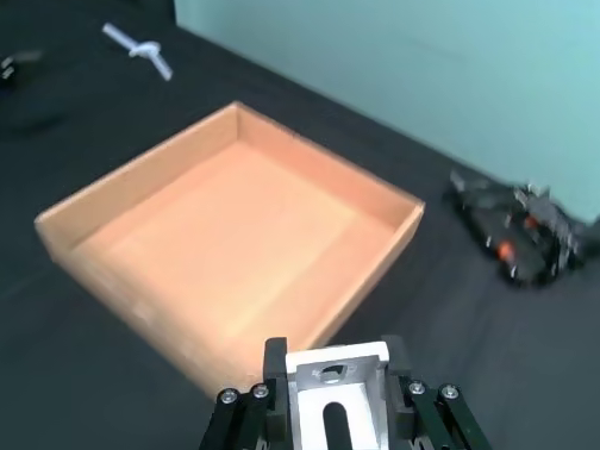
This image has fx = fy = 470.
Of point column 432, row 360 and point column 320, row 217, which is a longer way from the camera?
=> Point column 320, row 217
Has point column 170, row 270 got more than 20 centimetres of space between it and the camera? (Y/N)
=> Y
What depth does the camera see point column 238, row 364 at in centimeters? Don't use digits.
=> Thirty-one centimetres
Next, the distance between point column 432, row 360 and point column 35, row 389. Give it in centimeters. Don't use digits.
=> Twenty-six centimetres
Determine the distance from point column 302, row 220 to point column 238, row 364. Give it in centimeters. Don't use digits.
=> Fourteen centimetres
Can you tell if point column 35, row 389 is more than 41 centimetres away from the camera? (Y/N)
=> N
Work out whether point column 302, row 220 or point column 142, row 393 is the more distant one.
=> Point column 302, row 220
